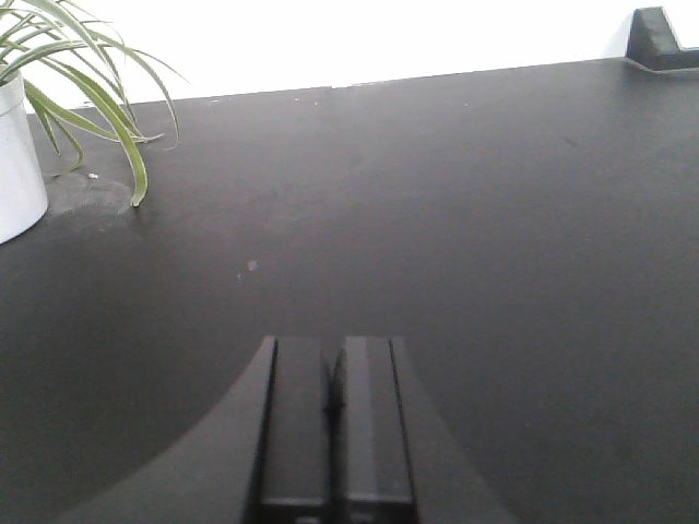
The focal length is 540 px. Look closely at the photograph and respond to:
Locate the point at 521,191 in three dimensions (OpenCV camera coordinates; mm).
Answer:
(164, -41, 482)

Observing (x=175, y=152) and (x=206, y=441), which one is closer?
(x=206, y=441)

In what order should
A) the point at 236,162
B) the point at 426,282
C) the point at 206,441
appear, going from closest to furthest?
the point at 206,441, the point at 426,282, the point at 236,162

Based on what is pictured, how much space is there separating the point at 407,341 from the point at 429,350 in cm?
1.6

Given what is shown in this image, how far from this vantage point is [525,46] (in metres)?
0.847

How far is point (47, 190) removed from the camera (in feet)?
1.918

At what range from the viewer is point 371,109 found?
0.721 m

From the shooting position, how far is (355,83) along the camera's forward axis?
33.55 inches

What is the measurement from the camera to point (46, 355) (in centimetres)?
35.1

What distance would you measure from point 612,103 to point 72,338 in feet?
2.075

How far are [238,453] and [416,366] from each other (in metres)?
0.243

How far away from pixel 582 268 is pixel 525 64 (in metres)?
0.576

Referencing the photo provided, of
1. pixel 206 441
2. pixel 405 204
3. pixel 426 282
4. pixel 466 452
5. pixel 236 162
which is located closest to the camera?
pixel 206 441

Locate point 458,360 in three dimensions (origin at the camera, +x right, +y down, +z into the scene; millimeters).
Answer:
(70, 71, 311)

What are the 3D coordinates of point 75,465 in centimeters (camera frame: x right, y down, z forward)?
(-13.1, 11.4, 27.2)

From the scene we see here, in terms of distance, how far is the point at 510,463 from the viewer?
0.820ft

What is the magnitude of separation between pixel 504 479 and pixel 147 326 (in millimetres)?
243

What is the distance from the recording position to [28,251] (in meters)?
0.473

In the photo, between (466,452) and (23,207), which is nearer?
(466,452)

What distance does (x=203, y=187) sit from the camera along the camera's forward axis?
0.562m

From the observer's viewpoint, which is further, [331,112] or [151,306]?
[331,112]

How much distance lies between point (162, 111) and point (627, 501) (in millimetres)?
747

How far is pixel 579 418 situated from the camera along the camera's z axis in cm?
26.9
